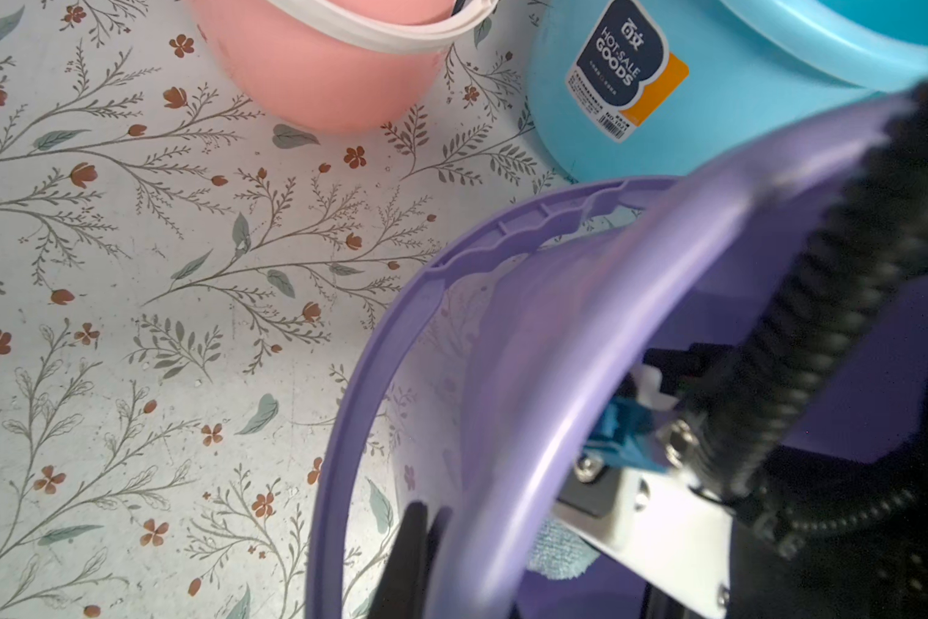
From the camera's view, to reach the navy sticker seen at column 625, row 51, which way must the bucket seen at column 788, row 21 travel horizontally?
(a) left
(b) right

(a) left

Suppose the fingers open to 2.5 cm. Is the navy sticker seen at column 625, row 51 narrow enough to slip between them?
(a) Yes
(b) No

(b) No

